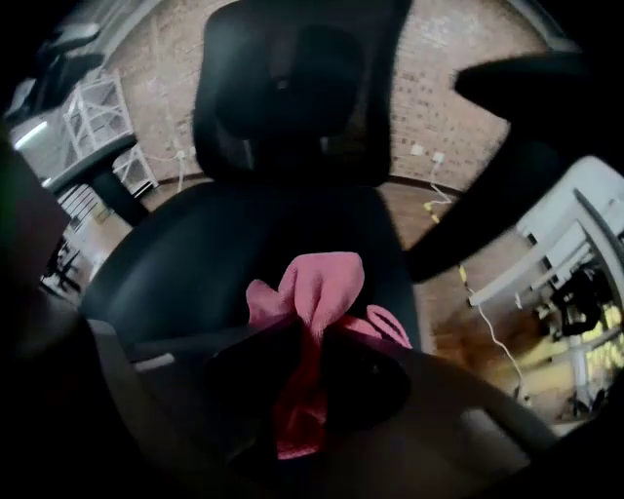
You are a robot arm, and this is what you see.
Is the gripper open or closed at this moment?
The gripper is closed on the item that it is holding.
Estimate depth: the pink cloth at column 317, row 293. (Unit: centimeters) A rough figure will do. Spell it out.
Eleven centimetres.
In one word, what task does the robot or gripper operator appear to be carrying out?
Wiping
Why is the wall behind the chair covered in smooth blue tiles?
The wall behind the chair is not covered in blue tiles; it is made of brick.
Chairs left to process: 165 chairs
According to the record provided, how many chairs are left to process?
165 chairs
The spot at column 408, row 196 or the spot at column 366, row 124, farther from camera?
The spot at column 408, row 196.
